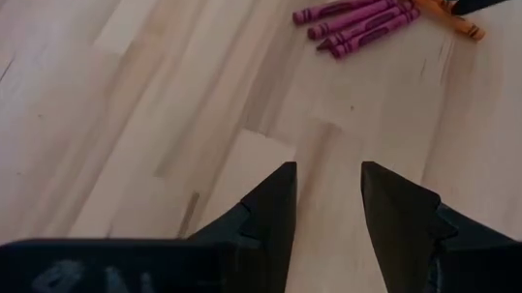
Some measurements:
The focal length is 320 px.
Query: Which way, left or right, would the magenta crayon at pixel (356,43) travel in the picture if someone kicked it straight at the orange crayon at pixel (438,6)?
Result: right
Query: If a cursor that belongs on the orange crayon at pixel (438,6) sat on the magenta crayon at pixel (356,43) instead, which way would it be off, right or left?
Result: left
